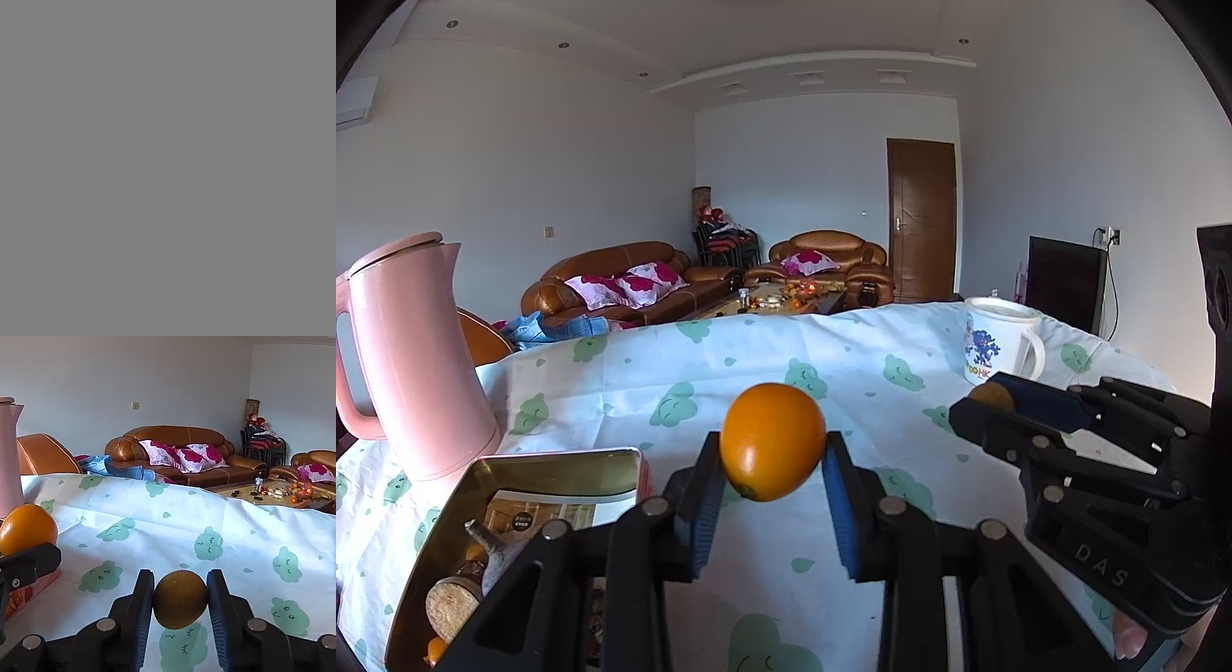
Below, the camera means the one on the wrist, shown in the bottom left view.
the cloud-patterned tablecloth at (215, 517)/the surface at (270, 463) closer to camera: cloud-patterned tablecloth at (215, 517)
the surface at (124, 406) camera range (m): 2.81
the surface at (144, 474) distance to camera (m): 1.69
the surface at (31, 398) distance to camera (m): 2.07
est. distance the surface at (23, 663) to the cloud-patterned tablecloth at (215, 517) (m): 0.36
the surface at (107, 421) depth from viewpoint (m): 2.73
